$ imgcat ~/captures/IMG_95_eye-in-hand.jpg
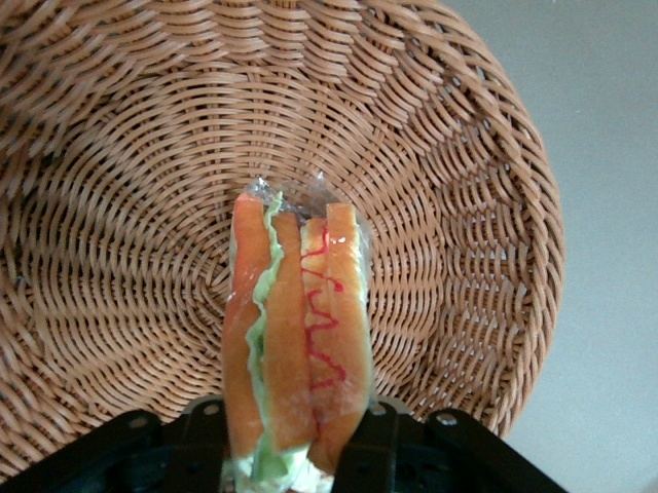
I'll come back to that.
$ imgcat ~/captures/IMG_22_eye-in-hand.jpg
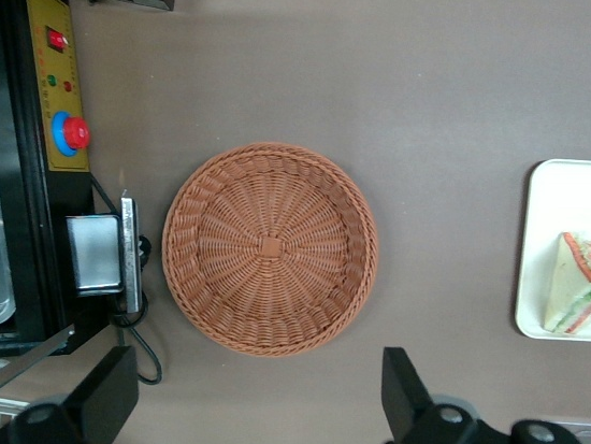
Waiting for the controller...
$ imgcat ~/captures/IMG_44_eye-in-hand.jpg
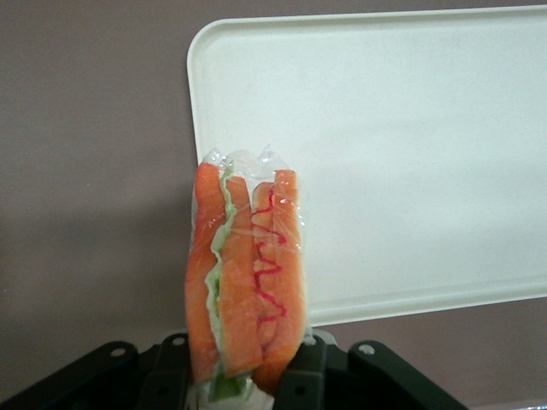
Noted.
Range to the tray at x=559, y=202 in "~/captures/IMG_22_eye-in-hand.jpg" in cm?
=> 60.2 cm
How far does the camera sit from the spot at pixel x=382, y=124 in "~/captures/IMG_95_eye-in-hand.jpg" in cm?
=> 19.7 cm
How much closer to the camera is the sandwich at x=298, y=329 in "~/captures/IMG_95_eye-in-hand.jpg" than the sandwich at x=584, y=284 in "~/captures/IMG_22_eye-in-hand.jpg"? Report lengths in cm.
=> 41.6 cm
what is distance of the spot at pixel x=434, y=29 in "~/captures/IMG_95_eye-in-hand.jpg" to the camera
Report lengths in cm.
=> 14.8 cm
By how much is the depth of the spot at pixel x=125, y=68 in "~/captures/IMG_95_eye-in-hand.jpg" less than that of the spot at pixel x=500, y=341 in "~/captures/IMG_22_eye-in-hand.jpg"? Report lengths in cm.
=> 46.1 cm
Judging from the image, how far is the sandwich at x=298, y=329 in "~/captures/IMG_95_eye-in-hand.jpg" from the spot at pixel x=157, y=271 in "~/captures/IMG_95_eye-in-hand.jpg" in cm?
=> 10.9 cm
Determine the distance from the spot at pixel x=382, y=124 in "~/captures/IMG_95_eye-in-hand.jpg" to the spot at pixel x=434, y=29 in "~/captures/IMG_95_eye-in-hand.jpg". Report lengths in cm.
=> 5.4 cm
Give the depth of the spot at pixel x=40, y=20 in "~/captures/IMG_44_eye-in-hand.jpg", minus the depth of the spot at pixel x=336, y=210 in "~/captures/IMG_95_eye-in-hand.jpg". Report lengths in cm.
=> 10.8 cm
